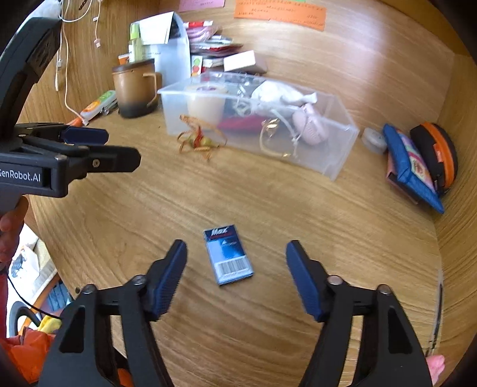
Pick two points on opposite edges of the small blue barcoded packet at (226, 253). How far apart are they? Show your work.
Physical span ≈ 2.6 cm
Edges: (209, 259), (243, 249)
Span in the image = √((243 - 209)² + (259 - 249)²) = 35 px
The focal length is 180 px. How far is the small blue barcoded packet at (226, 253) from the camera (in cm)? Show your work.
Depth = focal length · physical span / span in the image = 180 · 2.6 / 35 = 13.4 cm
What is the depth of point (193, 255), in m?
0.139
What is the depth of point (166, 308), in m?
0.069
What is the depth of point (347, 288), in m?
0.063
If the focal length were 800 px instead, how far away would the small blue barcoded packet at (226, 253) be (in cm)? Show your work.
Depth = focal length · physical span / span in the image = 800 · 2.6 / 35 = 59.4 cm
